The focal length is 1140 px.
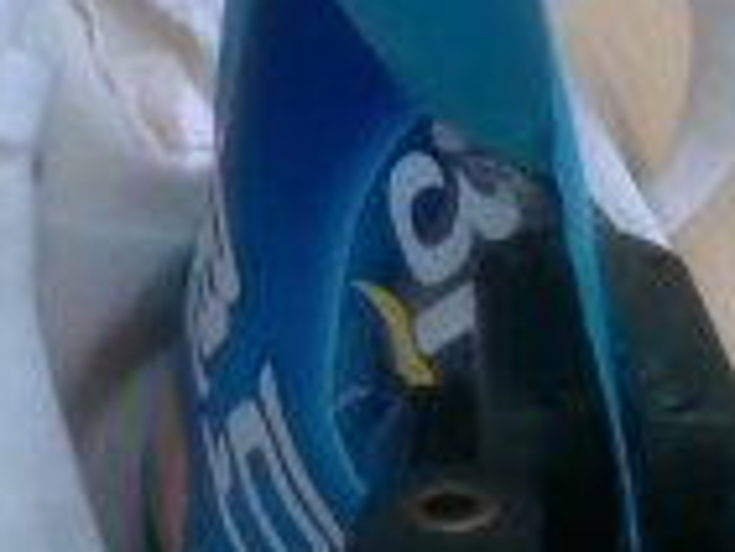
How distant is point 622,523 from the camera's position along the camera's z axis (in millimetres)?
78

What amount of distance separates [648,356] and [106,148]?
21.0cm

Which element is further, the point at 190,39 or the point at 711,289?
the point at 711,289

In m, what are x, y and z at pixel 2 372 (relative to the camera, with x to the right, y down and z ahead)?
(-0.065, 0.017, 0.210)

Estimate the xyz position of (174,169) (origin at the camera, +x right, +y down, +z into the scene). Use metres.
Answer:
(-0.047, -0.027, 0.284)

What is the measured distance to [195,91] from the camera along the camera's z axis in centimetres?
29.8

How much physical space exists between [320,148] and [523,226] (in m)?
0.039

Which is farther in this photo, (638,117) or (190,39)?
(638,117)

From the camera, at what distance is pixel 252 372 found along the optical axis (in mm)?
168

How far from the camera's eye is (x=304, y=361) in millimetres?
158

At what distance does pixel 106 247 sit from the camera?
0.274 m

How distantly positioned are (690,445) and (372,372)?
0.228 feet

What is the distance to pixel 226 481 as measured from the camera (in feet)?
0.582

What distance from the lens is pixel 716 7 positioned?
0.298 m

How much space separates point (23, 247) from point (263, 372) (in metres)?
0.075

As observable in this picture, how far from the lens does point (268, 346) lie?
0.165 m
